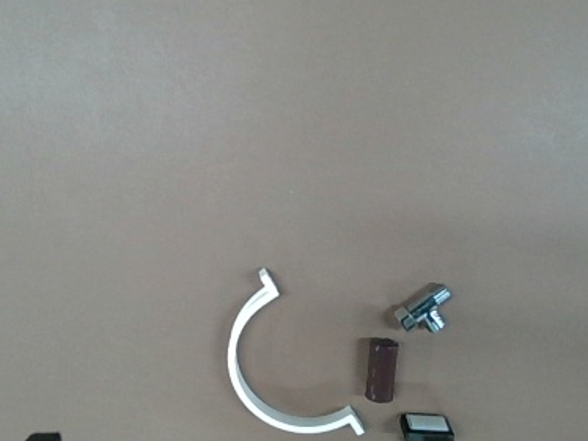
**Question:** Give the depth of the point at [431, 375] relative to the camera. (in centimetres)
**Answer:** I'd estimate 64.6 centimetres.

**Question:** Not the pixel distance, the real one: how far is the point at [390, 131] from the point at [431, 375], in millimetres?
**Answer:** Looks like 262 millimetres.

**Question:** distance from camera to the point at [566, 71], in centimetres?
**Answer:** Depth: 61.0 centimetres.

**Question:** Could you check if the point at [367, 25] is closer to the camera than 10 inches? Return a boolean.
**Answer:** False

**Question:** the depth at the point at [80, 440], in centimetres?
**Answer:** 64.3 centimetres from the camera.

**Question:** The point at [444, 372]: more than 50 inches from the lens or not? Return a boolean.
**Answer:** False

